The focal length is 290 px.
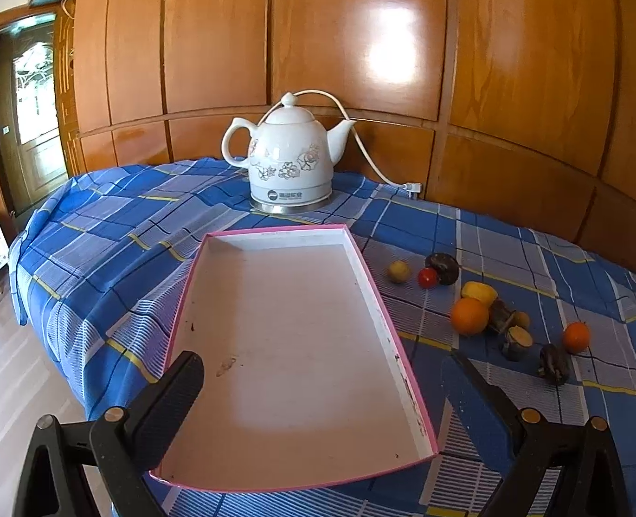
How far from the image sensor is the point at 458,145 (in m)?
0.49

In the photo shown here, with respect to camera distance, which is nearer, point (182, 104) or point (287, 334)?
point (287, 334)

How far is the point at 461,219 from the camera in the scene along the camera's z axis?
19.17 inches

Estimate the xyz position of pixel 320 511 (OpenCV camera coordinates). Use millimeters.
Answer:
(1, 168, 135)

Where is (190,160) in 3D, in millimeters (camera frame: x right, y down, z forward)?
(-377, -294, 753)

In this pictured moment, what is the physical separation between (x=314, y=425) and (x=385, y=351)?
9.2cm

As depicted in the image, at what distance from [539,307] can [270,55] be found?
0.71 m

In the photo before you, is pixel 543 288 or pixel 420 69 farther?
pixel 420 69

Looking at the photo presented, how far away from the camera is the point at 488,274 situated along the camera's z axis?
13.87 inches

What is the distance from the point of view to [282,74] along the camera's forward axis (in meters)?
0.54

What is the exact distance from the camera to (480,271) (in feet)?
1.17

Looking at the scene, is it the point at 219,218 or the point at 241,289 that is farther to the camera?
the point at 219,218

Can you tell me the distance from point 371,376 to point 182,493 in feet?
0.60

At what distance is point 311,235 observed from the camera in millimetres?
376

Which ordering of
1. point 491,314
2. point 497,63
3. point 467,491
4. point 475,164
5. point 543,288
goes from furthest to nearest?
point 475,164 → point 497,63 → point 543,288 → point 491,314 → point 467,491

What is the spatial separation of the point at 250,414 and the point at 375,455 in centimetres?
9.9

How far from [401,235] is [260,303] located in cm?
24.1

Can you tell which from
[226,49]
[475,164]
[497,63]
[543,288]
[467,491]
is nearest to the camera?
[467,491]

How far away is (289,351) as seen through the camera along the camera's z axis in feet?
0.80

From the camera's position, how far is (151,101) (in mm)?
697

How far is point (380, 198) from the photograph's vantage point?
0.53m

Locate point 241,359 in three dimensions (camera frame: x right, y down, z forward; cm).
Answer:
(-6.7, 8.8, 23.3)

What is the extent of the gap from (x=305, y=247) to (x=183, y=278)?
0.529 ft
